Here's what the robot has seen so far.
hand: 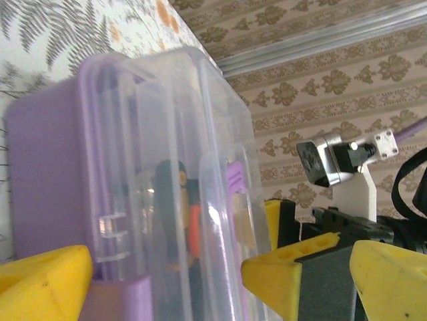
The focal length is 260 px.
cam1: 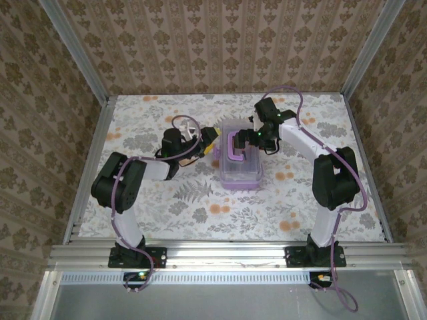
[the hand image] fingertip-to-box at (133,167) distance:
62 mm
